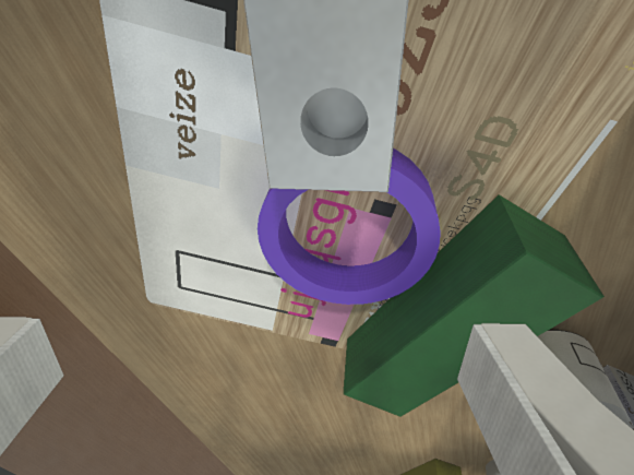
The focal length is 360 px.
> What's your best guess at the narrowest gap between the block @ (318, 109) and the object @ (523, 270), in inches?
2.9
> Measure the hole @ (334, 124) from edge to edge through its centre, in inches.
0.9
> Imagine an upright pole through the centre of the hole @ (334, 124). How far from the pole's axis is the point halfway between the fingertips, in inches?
1.0
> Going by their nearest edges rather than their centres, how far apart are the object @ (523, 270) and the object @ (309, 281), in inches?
0.4
